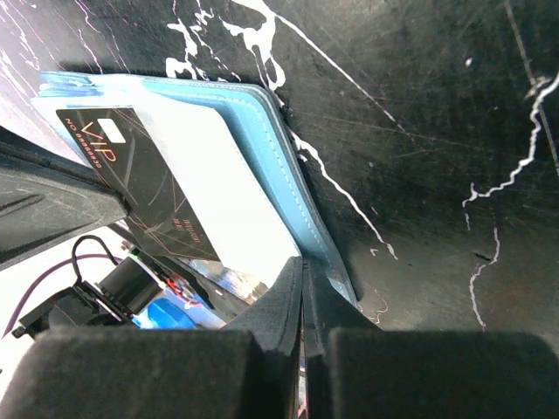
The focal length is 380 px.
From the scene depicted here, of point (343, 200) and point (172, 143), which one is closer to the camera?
point (343, 200)

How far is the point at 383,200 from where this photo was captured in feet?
0.313

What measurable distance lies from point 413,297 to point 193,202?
9.1 cm

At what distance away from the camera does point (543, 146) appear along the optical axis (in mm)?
57

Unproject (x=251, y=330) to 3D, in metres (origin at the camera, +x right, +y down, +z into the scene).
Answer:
(-0.006, 0.024, 0.076)

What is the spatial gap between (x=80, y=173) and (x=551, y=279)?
0.191m

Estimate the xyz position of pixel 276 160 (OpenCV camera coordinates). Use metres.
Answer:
(-0.001, -0.014, 0.106)

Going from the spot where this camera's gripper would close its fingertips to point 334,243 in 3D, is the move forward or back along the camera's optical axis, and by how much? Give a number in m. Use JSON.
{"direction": "back", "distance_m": 0.018}

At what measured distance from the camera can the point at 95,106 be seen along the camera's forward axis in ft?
0.464

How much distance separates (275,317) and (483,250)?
0.050 m

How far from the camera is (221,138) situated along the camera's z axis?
0.367 ft

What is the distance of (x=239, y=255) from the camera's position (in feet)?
0.551

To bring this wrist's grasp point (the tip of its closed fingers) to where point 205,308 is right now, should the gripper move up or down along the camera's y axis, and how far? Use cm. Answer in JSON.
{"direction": "down", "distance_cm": 11.1}

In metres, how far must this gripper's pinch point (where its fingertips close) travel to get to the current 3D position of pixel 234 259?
0.039

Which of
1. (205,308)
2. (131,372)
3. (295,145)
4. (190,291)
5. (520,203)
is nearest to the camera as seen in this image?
(131,372)

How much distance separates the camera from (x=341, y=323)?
0.263 ft

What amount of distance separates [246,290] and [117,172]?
138mm

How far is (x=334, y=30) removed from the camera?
0.069 m

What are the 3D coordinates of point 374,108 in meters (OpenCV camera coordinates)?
(0.019, -0.020, 0.076)

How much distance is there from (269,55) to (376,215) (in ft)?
0.161

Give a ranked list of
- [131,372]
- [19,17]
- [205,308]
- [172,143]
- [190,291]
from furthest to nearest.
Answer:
[205,308], [190,291], [19,17], [172,143], [131,372]

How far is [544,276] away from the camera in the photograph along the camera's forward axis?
7.7 cm

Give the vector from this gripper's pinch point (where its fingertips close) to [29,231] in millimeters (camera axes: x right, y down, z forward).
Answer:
(-129, -10, 40)

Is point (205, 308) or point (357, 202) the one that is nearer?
point (357, 202)

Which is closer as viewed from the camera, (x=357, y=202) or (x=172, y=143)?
(x=357, y=202)

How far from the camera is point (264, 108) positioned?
0.095 meters

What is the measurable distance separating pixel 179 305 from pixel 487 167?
2.032 ft
